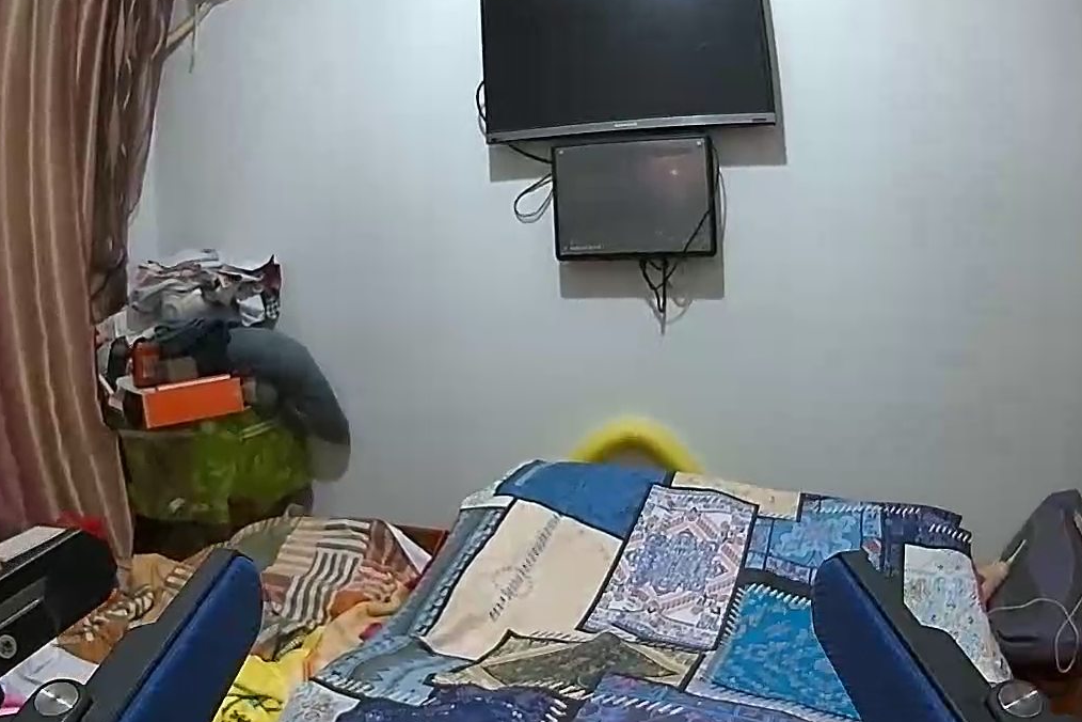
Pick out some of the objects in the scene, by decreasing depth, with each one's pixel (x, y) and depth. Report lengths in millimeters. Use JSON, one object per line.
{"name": "orange box", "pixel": [199, 398], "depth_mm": 1576}
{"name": "small black monitor", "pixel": [651, 197], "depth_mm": 1508}
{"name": "striped cloth", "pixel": [313, 569], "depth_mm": 1177}

